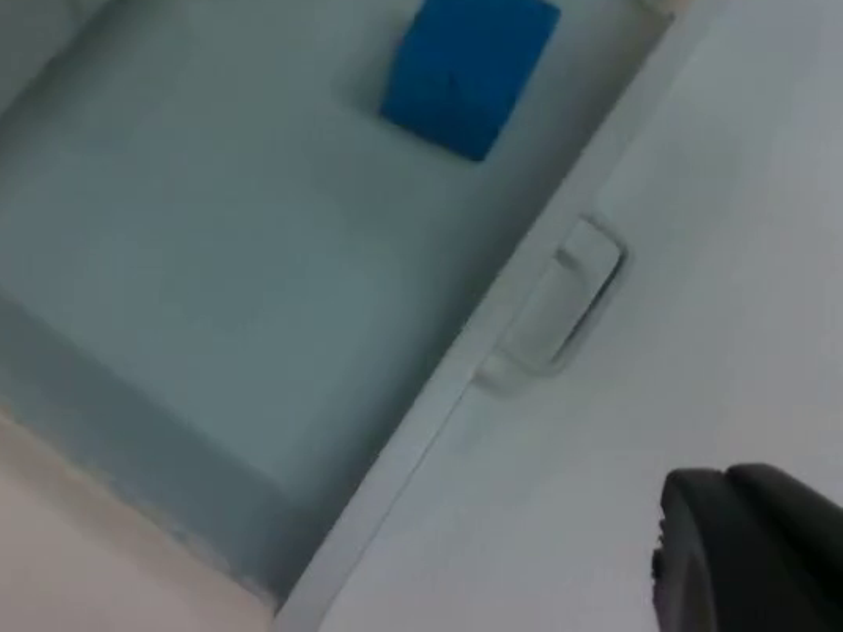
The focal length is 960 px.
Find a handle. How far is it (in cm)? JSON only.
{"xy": [550, 323], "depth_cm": 39.3}
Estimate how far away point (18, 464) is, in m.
0.38
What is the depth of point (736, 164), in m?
0.42
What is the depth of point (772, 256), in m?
0.40
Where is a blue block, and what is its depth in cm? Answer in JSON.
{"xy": [476, 40], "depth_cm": 36.9}
